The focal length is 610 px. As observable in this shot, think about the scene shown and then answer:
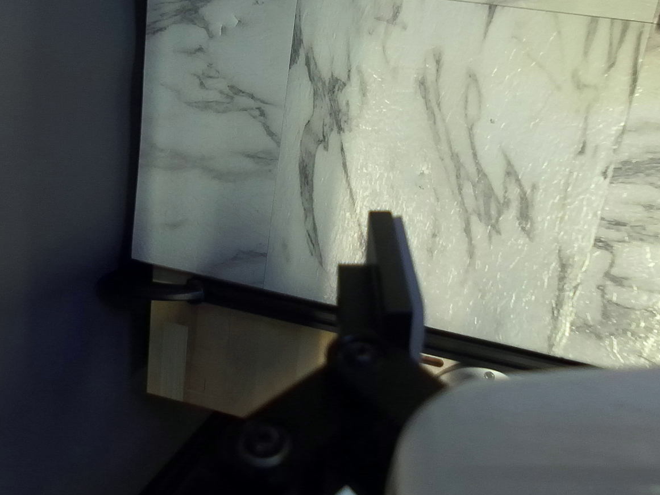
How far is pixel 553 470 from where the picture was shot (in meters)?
0.066

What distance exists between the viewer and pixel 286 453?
0.091m

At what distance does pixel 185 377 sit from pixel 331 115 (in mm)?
352

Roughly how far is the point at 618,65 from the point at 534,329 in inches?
9.81

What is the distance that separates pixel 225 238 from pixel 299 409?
566 mm

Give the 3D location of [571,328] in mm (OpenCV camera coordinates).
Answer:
(228, 76, 587)

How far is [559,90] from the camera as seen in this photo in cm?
53.9

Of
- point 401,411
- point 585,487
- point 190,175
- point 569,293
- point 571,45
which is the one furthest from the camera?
point 190,175

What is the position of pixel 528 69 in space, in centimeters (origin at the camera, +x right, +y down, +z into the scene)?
(17.4, -15.7, 54.1)

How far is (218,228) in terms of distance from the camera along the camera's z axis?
0.652 metres

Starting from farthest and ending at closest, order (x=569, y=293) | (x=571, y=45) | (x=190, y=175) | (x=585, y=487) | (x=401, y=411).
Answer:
(x=190, y=175), (x=569, y=293), (x=571, y=45), (x=401, y=411), (x=585, y=487)

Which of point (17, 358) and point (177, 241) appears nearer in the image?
point (17, 358)

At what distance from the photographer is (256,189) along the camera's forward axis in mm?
631

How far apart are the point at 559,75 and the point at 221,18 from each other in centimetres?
31.9

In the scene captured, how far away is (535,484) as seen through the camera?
0.065m

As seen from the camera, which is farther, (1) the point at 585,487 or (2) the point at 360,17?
(2) the point at 360,17

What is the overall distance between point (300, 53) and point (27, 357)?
15.60 inches

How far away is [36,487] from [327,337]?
0.349m

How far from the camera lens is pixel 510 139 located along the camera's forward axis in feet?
1.833

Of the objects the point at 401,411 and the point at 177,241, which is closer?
the point at 401,411

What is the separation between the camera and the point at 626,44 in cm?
51.7

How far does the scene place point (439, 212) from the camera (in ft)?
1.939

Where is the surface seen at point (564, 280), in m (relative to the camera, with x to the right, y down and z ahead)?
(0.218, 0.031, 0.578)
